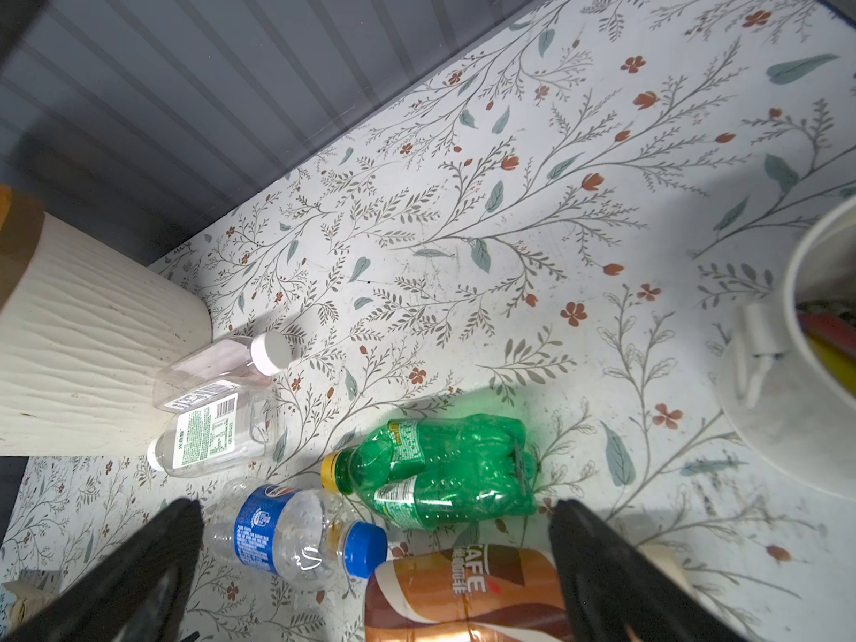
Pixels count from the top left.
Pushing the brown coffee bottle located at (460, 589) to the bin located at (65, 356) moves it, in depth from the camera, farther
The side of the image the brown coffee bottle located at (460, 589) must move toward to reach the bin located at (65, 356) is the left.
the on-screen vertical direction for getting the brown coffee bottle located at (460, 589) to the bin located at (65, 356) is up
